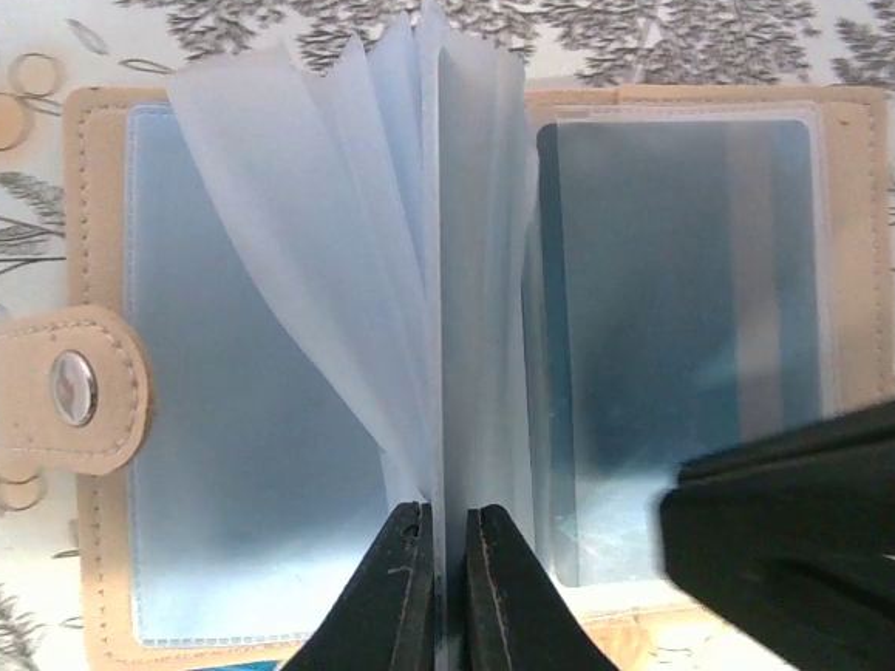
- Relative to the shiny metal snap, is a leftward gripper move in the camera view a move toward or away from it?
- Toward.
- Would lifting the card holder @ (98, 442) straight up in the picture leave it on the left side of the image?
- Yes.
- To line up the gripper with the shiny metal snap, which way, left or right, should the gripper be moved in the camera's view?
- Left.
